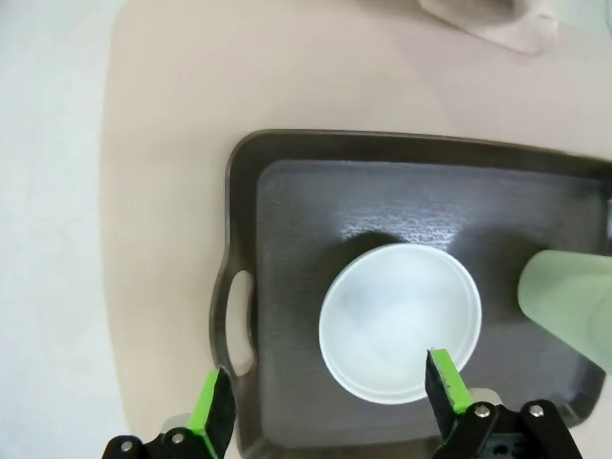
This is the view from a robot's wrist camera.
Query: Where along the depth axis is the point at 200,127, counting from the camera? (in cm)
Result: The estimated depth of the point at 200,127 from the camera is 25.5 centimetres.
Query: Order the point at 126,403 and the point at 490,364 by distance to the camera: which is closest?
Result: Of the point at 490,364 and the point at 126,403, the one nearer the lens is the point at 126,403.
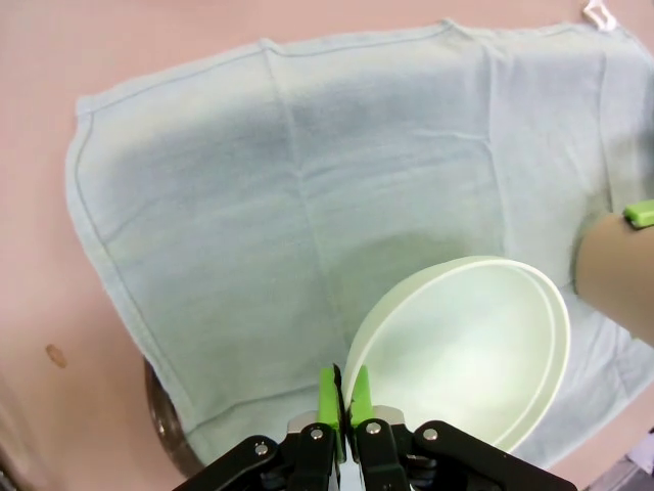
Query: Where along the depth axis is the point at 236,336, counting from the camera? (in cm)
Result: The estimated depth of the point at 236,336 from the camera is 17.0 centimetres.
Query: Order the point at 626,177 and the point at 6,194 by distance to the camera: which is closest?
Result: Of the point at 6,194 and the point at 626,177, the one nearer the lens is the point at 6,194.
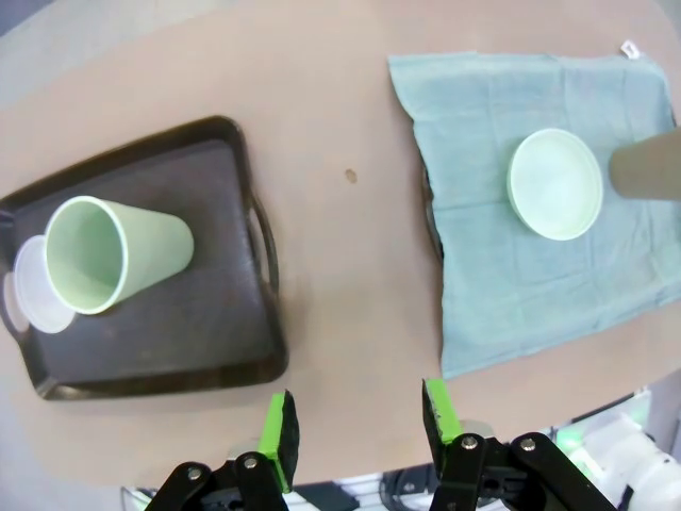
Query: Where along the depth axis is the point at 596,476, counting from the camera? (in cm)
Result: The estimated depth of the point at 596,476 from the camera is 47.4 centimetres.
